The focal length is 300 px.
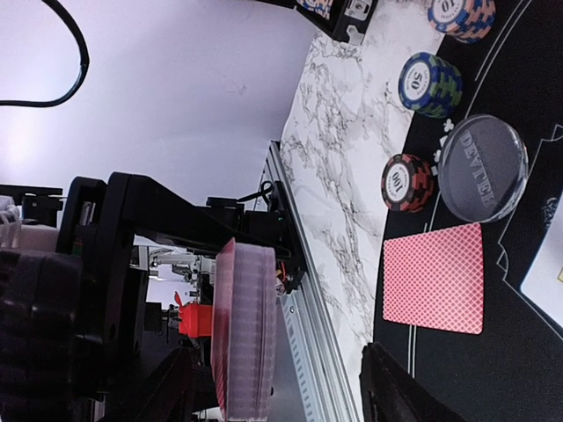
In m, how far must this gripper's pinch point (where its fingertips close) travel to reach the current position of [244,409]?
0.020

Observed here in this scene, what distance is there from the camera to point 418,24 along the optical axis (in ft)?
0.640

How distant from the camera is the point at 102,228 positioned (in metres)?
0.105

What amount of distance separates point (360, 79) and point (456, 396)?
291mm

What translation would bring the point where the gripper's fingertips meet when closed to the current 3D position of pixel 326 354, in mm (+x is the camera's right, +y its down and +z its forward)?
(57, 109, 213)

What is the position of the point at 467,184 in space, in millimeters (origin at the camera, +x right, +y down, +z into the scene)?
(108, -14, 147)

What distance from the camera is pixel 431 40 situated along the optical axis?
0.183 meters

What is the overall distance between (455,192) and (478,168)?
0.021 metres

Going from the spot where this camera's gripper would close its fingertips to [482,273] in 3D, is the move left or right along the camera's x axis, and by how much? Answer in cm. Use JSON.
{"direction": "right", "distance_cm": 11.3}

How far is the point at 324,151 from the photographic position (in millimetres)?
366

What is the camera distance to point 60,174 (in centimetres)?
59.6

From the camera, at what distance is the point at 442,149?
0.166 meters

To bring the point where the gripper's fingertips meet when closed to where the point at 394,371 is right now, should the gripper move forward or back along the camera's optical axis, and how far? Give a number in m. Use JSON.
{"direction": "back", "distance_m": 0.022}

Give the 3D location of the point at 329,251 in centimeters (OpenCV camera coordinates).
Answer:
(6.1, 4.8, 33.0)

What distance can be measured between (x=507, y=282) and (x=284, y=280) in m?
0.336

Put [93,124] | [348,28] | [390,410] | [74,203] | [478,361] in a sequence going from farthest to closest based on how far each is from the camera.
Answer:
1. [93,124]
2. [348,28]
3. [478,361]
4. [74,203]
5. [390,410]

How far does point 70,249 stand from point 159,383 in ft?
0.224

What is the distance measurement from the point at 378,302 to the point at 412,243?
0.062m

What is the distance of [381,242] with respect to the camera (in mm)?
240

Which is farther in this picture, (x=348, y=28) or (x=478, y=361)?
(x=348, y=28)

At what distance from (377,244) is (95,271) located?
211mm

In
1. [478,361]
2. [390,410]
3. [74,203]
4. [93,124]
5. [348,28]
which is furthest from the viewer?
[93,124]

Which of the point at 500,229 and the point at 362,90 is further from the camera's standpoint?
the point at 362,90

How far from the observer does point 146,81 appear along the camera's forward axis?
49.7 cm

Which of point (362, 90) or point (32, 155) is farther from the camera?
point (32, 155)

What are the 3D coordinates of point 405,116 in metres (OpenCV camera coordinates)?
(0.104, -0.073, 0.218)

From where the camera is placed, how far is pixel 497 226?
0.432 ft
